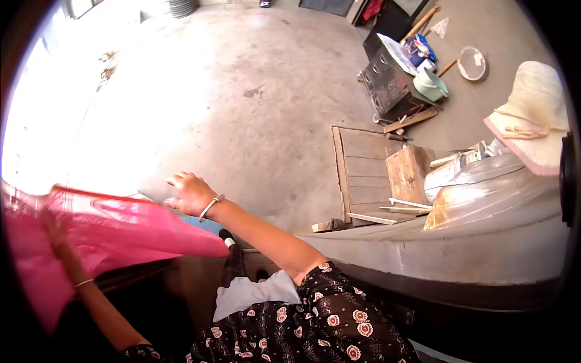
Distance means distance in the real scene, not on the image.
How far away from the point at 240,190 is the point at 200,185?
3.322 ft

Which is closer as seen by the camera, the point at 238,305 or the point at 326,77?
the point at 238,305

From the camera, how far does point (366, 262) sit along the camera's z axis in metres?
0.426

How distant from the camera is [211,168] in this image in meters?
1.321

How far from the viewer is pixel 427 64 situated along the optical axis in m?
1.136

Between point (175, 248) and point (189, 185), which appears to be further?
point (175, 248)

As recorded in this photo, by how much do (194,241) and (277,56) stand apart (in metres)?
1.920

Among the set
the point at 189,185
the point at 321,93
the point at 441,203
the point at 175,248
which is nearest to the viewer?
the point at 189,185

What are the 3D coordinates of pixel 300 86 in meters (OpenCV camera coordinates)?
(0.098, -0.923, 1.668)

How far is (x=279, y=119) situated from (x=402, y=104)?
3.705 feet

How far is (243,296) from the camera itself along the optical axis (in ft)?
1.380

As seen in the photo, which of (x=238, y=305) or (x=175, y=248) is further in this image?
(x=175, y=248)

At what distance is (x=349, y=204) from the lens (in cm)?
148.0

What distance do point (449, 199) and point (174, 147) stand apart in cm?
164.7

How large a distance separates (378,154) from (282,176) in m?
0.978

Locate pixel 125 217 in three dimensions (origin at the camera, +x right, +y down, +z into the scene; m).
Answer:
(-0.553, 0.125, 0.437)

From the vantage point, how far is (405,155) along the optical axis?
4.562 ft

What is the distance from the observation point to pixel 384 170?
1.658 m

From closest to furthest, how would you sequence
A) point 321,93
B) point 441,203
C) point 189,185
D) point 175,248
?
point 189,185 → point 441,203 → point 175,248 → point 321,93

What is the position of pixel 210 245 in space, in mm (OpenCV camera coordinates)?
(-376, 309, 797)

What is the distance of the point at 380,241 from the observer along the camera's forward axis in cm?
37.0

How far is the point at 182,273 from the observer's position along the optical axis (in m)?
1.025

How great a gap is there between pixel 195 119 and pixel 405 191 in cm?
189.4
